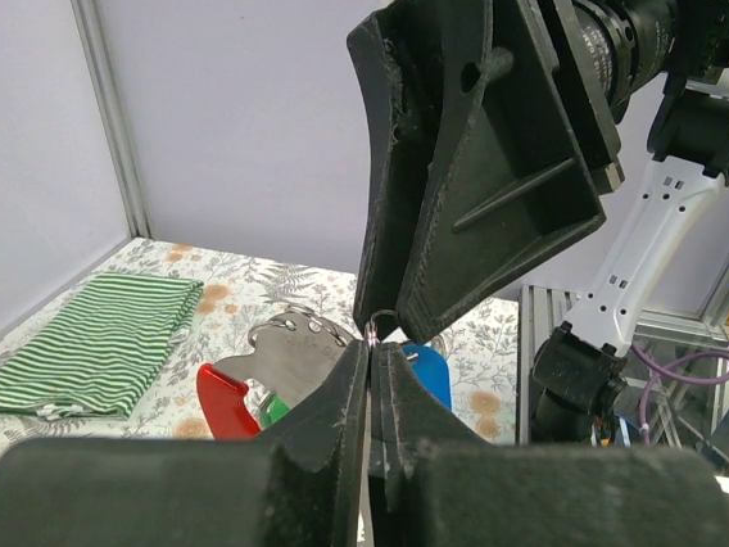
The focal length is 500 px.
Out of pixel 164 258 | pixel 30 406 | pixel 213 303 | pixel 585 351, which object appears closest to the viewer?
pixel 585 351

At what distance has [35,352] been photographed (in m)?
0.662

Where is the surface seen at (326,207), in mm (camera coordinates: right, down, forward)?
(-65, -113, 870)

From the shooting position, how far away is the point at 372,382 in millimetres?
119

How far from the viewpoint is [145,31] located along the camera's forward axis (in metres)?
0.792

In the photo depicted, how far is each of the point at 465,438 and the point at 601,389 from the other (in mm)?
468

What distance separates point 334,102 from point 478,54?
26.10 inches

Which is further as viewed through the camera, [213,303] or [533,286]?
[533,286]

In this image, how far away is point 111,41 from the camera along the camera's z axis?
816 millimetres

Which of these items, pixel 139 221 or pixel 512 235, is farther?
pixel 139 221

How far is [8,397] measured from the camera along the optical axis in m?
0.593

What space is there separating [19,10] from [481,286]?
821mm

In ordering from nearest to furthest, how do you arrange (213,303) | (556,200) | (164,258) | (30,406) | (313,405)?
(313,405) → (556,200) → (30,406) → (213,303) → (164,258)

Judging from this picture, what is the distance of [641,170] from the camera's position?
2.345 ft

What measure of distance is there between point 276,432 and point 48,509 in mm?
51

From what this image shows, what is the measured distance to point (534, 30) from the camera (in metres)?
0.150

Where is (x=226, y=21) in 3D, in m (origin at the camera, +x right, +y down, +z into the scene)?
(-0.204, -0.373, 0.751)

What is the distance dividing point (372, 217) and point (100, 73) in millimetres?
839

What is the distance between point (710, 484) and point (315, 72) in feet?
2.615

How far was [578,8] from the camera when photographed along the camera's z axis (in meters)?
0.185

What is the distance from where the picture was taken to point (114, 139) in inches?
34.96

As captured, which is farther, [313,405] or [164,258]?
[164,258]

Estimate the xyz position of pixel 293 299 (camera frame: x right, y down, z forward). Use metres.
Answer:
(-0.112, 0.042, 0.794)
